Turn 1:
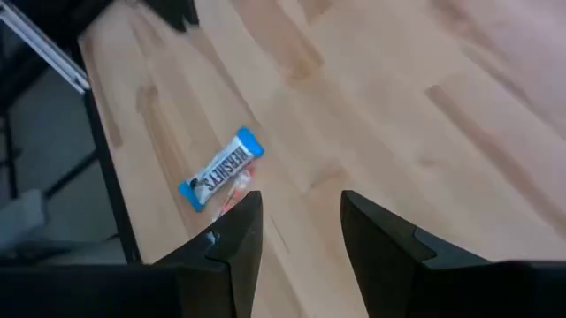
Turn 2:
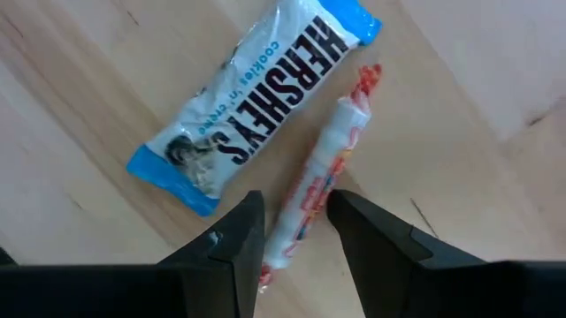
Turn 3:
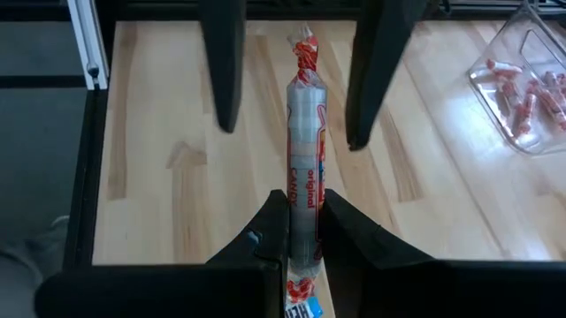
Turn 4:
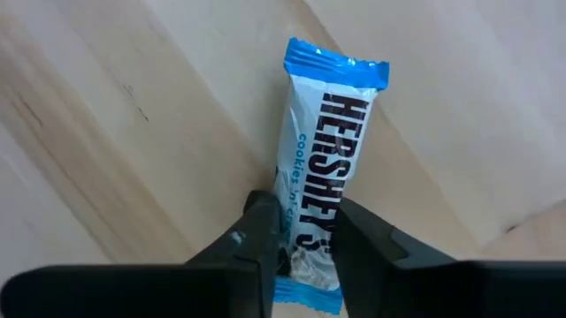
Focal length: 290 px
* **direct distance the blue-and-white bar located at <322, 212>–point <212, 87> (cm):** 5.4
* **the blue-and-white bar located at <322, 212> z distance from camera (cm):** 8.6
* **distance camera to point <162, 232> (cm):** 10.4
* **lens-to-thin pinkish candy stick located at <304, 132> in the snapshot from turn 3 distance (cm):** 8.8
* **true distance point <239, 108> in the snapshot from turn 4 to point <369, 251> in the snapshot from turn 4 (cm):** 5.9
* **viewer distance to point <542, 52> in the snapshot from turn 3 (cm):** 30.8
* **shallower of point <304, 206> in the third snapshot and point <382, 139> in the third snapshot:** point <304, 206> in the third snapshot
